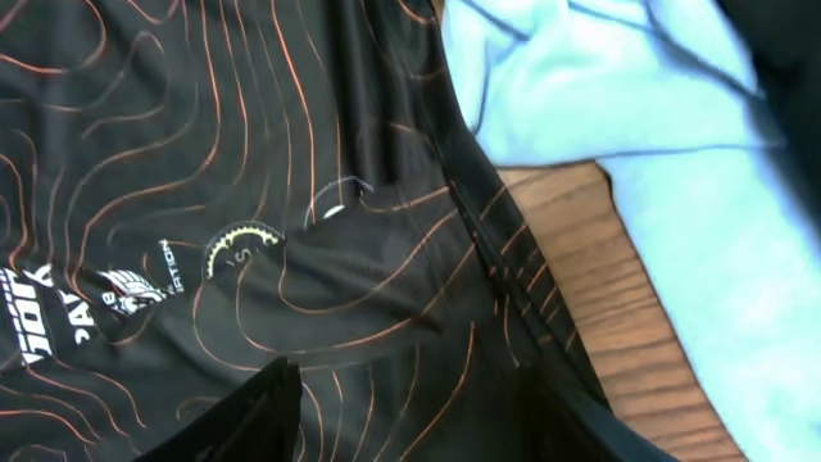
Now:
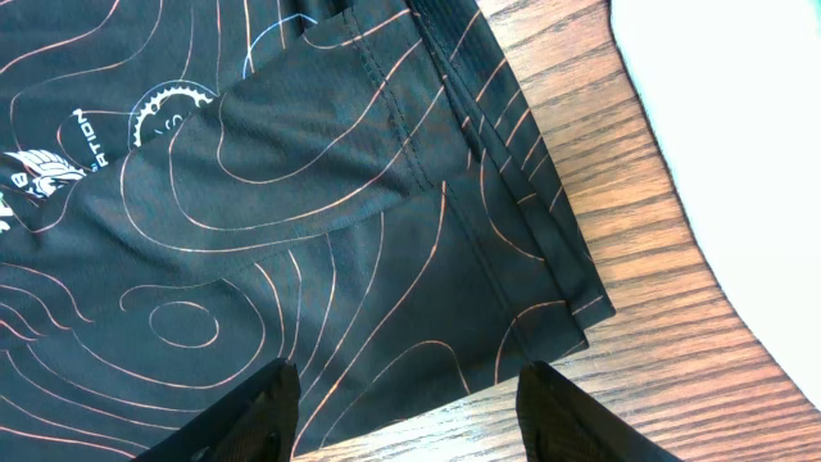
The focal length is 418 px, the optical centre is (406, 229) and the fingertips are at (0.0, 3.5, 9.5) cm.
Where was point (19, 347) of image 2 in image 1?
[79, 448]
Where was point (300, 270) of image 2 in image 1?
[342, 392]
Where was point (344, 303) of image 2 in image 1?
[379, 424]
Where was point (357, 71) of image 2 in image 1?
[403, 229]
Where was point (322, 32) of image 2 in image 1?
[376, 198]
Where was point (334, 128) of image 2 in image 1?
[380, 273]
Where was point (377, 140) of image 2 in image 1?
[417, 287]
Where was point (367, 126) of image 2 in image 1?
[409, 274]
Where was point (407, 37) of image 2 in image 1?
[445, 207]
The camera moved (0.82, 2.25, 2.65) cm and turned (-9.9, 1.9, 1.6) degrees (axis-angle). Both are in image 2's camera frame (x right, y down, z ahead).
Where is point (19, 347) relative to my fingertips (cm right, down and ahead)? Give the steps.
Match in image 1: (79, 448)
Lens distortion: small
Without the rotation = (79, 448) rotated by (9.9, -1.9, -1.6) degrees = (86, 376)
Shift in x = 86 - 19 = 67 px
Pixels from centre = 86 - 406 = -320 px
Depth = (focal length · move right - pixels from centre · move ahead) / shift = (418 · 0.82 - (-320) · 2.65) / 67 = (342.76 - (-848)) / 67 = 1190.76 / 67 = 17.8 cm
Right of the camera ≈ -16.7 cm
Down from the camera ≈ 5.1 cm
Offset = (right, down, depth) - fingertips = (-16.7, 5.1, 17.8) - (0.0, 3.5, 9.5) = (-16.7, 1.6, 8.3) cm
Would the fingertips close on that exact spot? no
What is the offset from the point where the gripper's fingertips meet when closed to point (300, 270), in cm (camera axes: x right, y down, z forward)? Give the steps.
Match in image 1: (342, 392)
Lens distortion: small
Without the rotation = (342, 392) rotated by (9.9, -1.9, -1.6) degrees = (335, 316)
Shift in y = 316 - 270 = 46 px
Pixels from centre = 316 - 229 = 87 px
Depth = (focal length · move down - pixels from centre · move ahead) / shift = (418 · 2.25 - 87 · 2.65) / 46 = (940.5 - 230.55) / 46 = 709.95 / 46 = 15.4 cm
Right of the camera = (x - centre x) · depth / focal length = (300 - 406) · 15.4 / 418 = -3.9 cm
Down from the camera = (y - centre y) · depth / focal length = (270 - 229) · 15.4 / 418 = 1.5 cm
Offset = (right, down, depth) - fingertips = (-3.9, 1.5, 15.4) - (0.0, 3.5, 9.5) = (-3.9, -2.0, 5.9) cm
Would the fingertips close on that exact spot? no
